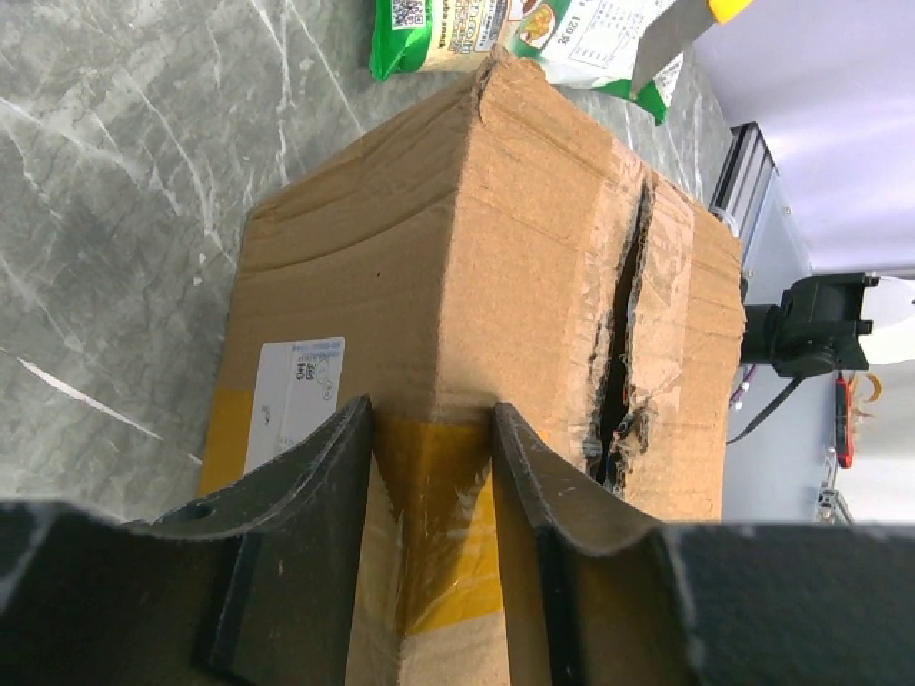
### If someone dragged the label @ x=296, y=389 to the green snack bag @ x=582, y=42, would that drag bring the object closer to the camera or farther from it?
farther

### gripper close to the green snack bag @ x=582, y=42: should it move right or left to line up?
right

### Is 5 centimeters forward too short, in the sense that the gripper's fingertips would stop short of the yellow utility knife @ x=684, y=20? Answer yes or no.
yes

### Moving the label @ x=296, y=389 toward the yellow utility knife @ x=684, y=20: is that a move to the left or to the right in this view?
right

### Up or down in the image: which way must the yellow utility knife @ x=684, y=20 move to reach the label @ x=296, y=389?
down

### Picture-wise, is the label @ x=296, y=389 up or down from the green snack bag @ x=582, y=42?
down

